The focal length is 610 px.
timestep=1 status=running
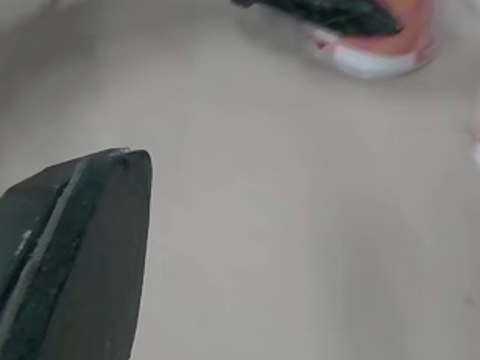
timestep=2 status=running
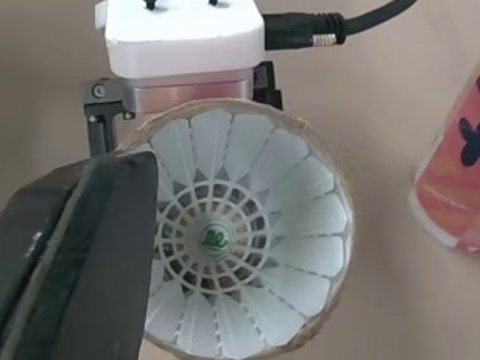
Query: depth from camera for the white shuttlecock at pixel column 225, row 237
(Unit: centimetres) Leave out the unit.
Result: 17.6
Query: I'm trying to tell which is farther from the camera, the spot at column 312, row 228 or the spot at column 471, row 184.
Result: spot at column 471, row 184
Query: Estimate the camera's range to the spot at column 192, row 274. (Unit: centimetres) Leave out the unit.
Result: 17.5
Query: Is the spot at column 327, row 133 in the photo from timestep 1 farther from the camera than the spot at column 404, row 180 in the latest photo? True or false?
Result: false
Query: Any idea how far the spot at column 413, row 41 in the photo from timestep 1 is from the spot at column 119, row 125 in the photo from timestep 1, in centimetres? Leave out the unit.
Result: 13.8
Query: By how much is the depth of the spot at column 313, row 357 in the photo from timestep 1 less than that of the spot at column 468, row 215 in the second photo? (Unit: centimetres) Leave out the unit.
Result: 11.9
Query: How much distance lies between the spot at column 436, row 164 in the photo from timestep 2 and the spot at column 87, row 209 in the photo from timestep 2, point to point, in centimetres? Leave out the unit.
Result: 26.3
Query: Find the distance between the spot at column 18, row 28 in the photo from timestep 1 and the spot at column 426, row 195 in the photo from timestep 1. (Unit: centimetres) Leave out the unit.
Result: 23.2
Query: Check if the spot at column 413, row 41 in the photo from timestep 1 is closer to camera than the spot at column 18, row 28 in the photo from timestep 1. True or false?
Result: true
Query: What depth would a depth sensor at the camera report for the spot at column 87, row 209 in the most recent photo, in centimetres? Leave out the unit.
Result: 7.5
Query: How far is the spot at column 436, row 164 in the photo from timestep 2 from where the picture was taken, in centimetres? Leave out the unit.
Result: 30.9
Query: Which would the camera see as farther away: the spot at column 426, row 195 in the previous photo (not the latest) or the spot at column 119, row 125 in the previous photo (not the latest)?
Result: spot at column 119, row 125 in the previous photo (not the latest)
